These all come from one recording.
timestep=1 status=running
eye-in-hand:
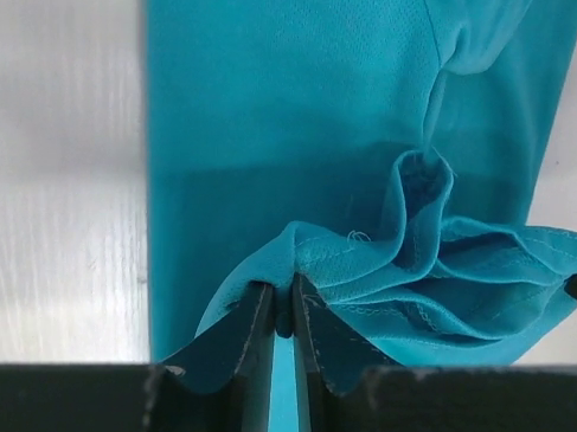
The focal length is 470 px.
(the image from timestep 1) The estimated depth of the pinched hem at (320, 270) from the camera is 153 mm.
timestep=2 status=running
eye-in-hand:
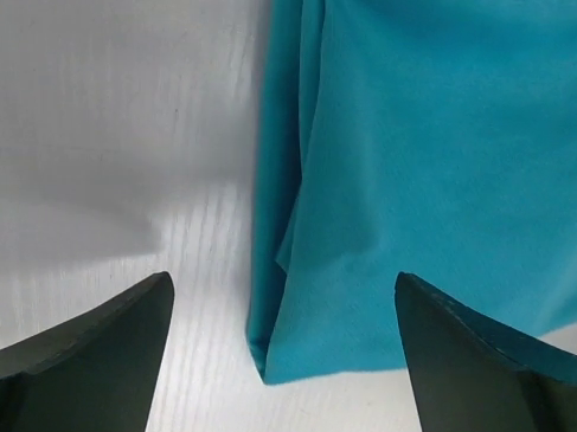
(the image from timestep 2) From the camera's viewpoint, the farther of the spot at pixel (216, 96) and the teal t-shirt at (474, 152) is the teal t-shirt at (474, 152).
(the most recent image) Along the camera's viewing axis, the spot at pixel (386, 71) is 154 mm out.
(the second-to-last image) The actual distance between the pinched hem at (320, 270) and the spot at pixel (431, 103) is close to 105 mm.
